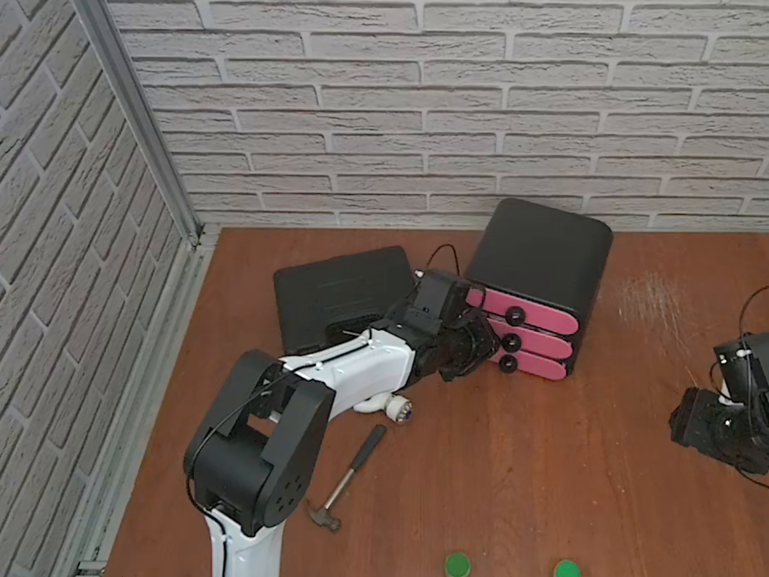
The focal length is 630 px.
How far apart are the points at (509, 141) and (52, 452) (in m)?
0.844
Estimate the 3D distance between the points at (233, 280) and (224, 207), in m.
0.172
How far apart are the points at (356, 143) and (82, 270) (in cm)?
47.9
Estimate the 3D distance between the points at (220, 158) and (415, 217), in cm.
37.3
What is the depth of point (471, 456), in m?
0.939
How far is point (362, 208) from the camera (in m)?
1.234
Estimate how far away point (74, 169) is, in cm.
89.2
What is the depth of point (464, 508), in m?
0.890
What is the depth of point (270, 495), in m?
0.510
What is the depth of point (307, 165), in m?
1.159
